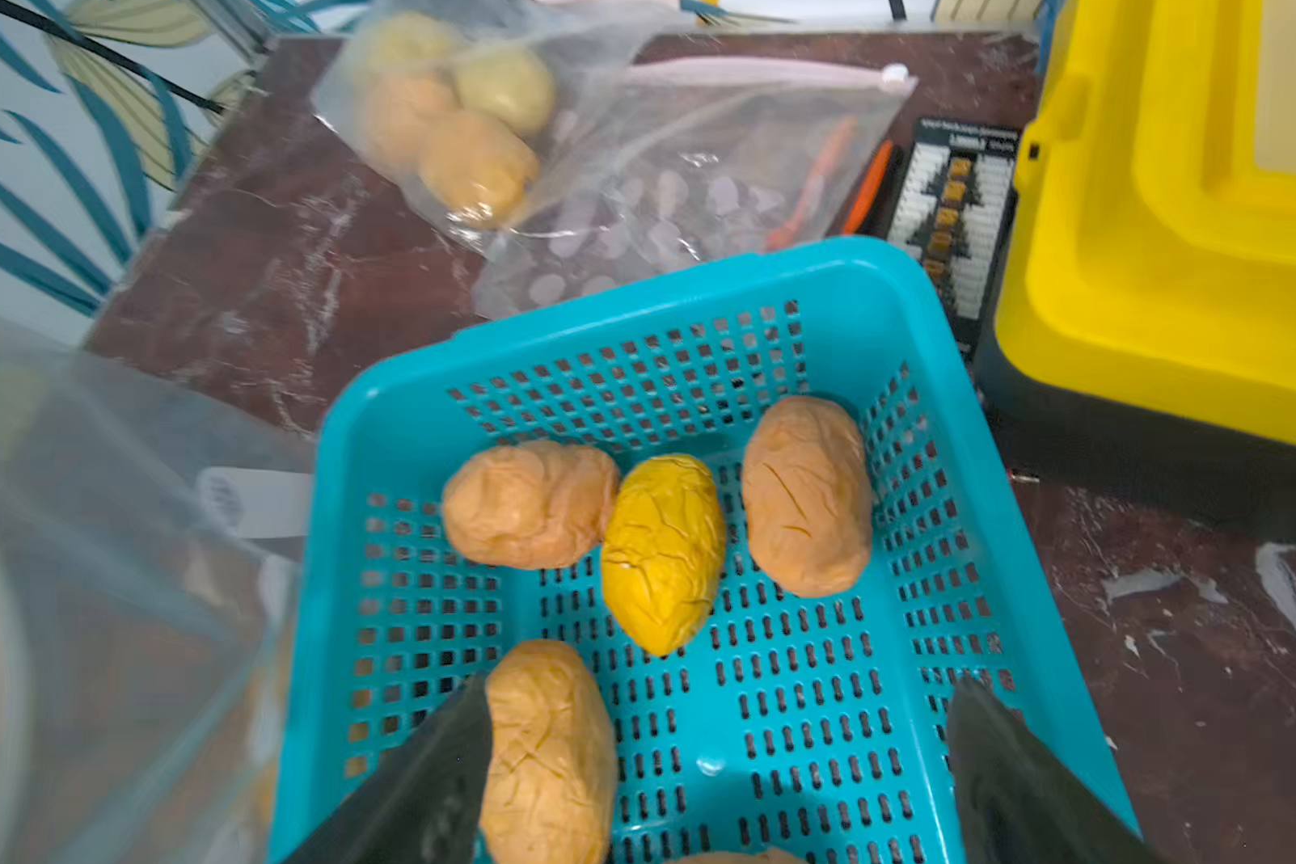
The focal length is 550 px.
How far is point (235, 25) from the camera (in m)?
0.571
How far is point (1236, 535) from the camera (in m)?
0.253
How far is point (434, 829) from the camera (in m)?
0.078
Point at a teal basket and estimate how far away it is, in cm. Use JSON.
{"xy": [779, 730], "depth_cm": 25.7}
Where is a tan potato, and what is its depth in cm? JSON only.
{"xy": [806, 477], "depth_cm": 24.1}
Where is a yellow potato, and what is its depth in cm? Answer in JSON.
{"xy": [666, 537], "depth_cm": 24.9}
